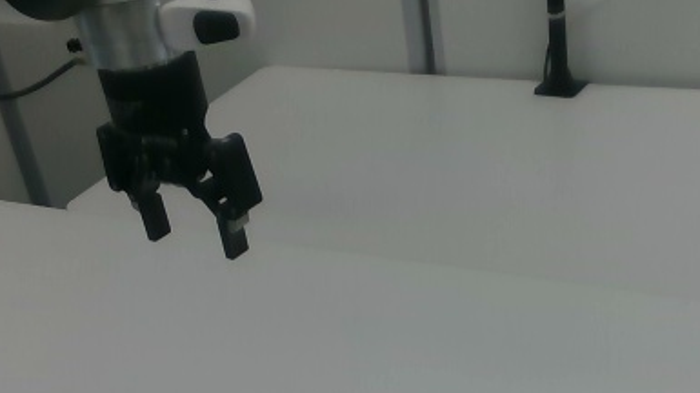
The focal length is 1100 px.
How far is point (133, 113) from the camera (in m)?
0.833
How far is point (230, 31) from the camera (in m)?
0.818
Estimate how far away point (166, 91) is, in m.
0.828
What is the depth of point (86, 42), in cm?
81.1
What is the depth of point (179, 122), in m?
0.842
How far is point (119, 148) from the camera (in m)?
0.911
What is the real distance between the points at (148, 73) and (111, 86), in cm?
3.0
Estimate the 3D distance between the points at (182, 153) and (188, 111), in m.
0.036
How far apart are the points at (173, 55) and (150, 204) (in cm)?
15.3
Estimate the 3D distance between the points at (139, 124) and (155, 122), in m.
0.013
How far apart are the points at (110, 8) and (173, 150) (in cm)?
12.5
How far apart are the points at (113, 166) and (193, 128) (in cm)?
10.9
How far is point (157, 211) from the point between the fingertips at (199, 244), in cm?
5.0
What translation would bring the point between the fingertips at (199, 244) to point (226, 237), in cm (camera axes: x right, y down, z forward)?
3.0, -0.3, -4.5
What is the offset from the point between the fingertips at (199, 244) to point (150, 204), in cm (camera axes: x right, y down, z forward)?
-4.3, -3.4, 0.5
